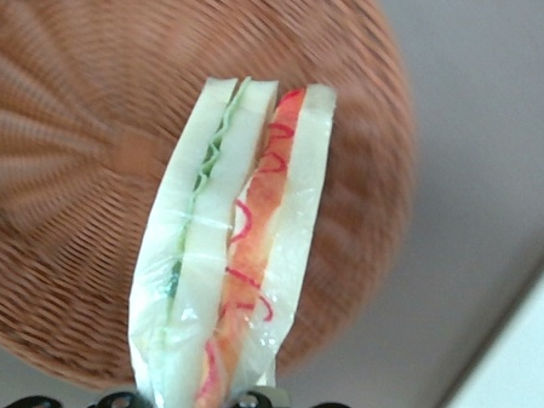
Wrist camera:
Please verify whether the lens is less than 70 millimetres from the sandwich @ column 229, row 280.
1. No 2. Yes
1
Please verify whether the lens is less than 600 millimetres from the surface at column 507, row 46.
1. No 2. Yes
2
Please verify whether the lens is less than 100 millimetres from the surface at column 190, row 72.
1. Yes 2. No
2
Please verify whether the lens is less than 200 millimetres from the surface at column 538, row 396.
1. Yes 2. No
2
